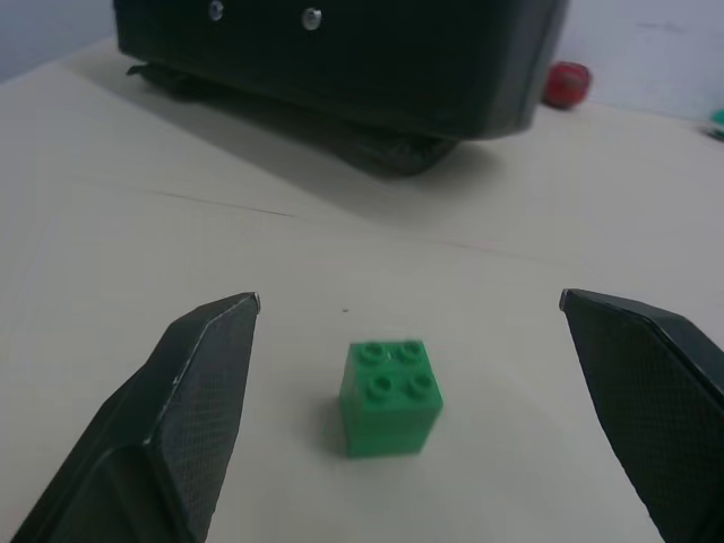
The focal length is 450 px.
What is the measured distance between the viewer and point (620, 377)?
0.079m

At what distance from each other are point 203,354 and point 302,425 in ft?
0.316

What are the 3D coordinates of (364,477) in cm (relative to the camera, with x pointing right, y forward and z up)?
(0.1, 14.6, -6.8)

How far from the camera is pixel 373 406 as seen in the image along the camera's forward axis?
13.4 centimetres

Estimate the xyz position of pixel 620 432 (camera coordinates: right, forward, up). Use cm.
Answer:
(4.6, 7.9, -2.9)

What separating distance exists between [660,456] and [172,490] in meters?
0.072

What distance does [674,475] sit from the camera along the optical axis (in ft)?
0.215

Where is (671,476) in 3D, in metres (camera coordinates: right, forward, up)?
(0.047, 0.066, -0.031)

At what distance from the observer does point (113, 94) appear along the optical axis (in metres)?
0.362

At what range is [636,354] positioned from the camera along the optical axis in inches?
2.95

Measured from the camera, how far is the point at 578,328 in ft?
0.309

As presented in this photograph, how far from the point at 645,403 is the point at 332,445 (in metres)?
0.106

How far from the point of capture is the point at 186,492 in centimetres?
6.1

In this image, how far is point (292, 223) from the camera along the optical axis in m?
0.260

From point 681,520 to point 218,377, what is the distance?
0.074m

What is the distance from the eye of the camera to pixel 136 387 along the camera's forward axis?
0.062 metres
